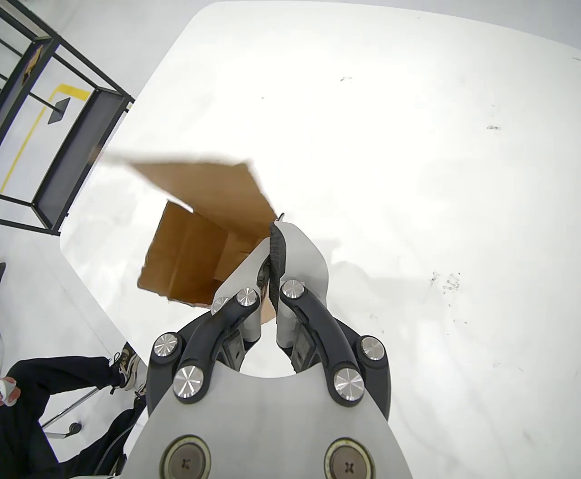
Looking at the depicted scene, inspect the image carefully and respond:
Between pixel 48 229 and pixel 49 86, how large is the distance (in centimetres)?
256.5

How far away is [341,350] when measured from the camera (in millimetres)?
67

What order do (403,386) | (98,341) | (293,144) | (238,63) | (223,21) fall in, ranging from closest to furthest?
(403,386)
(293,144)
(238,63)
(223,21)
(98,341)

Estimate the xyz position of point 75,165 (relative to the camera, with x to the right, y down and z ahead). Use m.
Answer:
(-0.968, -0.309, 0.991)

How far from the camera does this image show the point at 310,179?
26.4 centimetres

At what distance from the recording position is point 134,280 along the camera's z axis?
325 millimetres

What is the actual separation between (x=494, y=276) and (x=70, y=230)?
64.8cm

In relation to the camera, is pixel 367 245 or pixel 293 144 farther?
pixel 293 144

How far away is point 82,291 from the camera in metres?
1.22

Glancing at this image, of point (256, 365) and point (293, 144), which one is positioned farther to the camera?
point (293, 144)

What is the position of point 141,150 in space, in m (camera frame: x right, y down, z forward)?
(-0.250, -0.145, 0.387)

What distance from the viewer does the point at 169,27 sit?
1.63m

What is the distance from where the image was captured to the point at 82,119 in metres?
1.09

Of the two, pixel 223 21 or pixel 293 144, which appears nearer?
pixel 293 144

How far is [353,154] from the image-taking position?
9.94 inches

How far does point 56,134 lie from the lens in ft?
6.19

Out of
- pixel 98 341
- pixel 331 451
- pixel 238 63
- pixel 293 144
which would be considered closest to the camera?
pixel 331 451

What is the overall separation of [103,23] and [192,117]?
321.6cm

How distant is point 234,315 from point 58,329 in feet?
6.26

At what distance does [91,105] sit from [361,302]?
1568 mm

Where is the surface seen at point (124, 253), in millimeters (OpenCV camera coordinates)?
(-248, 37, 345)

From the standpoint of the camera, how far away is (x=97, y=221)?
38.8cm

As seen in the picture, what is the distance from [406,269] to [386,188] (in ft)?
0.29
